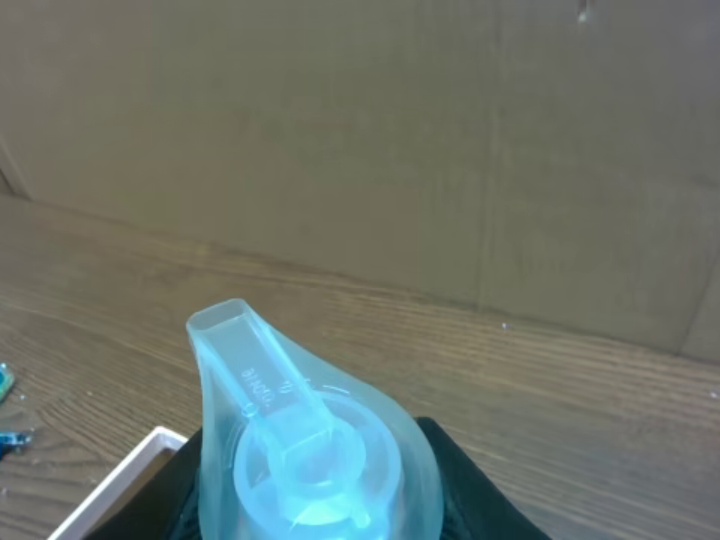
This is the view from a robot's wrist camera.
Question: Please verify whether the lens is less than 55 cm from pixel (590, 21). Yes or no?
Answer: Yes.

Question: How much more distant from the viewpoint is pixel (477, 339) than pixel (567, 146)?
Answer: 7.4 cm.

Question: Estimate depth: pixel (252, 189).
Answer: 47.2 cm.

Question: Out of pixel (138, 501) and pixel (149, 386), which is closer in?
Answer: Pixel (138, 501).

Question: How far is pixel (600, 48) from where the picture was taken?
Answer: 28.9 cm.

